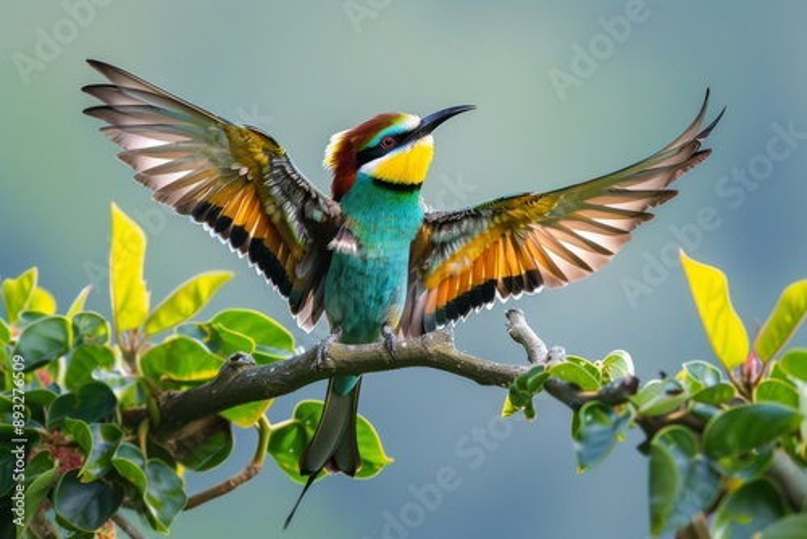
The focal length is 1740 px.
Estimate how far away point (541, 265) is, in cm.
83.5
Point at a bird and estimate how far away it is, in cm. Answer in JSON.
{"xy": [373, 225], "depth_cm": 87.8}
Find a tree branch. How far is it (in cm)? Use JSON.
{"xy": [365, 362], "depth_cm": 64.3}
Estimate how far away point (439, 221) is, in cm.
86.8
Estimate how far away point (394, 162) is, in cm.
90.3
